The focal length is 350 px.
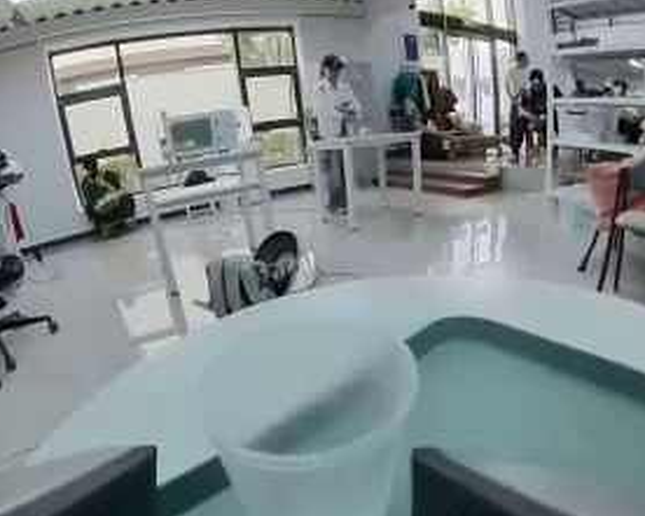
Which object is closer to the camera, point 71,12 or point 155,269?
point 155,269

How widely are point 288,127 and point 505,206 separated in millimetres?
3460

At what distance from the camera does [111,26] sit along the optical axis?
145.18 inches

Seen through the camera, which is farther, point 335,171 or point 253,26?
point 253,26

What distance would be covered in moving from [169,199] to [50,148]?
131.63 inches

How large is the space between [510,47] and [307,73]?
4066 mm

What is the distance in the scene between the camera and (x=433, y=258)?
2319mm

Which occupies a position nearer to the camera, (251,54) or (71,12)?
(71,12)

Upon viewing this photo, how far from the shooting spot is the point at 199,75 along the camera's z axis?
4.61m

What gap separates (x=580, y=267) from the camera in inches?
74.75

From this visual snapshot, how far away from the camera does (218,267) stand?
5.015ft

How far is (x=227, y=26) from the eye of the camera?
4505mm

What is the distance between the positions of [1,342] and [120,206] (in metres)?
3.01

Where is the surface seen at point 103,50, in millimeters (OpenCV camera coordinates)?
(-2833, -2875, 3848)

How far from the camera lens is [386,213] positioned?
11.711 feet

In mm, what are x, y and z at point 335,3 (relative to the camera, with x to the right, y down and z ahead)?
(303, -4002, 4981)

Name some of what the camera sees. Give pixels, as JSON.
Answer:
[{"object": "cup", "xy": [316, 447]}, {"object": "tray", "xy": [636, 407]}]

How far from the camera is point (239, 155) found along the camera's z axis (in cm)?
199.9
